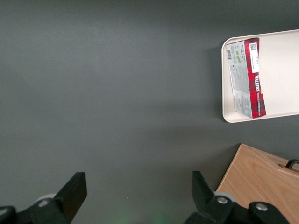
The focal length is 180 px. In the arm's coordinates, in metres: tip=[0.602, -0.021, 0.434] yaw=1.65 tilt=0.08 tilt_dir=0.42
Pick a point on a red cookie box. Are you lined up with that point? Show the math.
Red cookie box: at (247, 78)
Where the gripper would land: (142, 99)
Offset right in the image ≈ 0.278 m
Offset up in the image ≈ 0.067 m
Image right, in the arm's axes = (cos(yaw), sin(yaw)) = (cos(1.65), sin(1.65)) = (-0.079, 0.997)
Image up, in the arm's axes = (-sin(yaw), cos(yaw)) = (-0.997, -0.079)
Move = offset right × image right + offset up × image up = 0.278 × (-0.079, 0.997) + 0.067 × (-0.997, -0.079) = (-0.089, 0.272) m
Goal = tip + move = (0.602, -0.021) + (-0.089, 0.272) = (0.513, 0.251) m
Length of the move = √((-0.089)² + 0.272²) = 0.286 m
Lined up (within 0.02 m)? 0.286 ≥ 0.02, so no
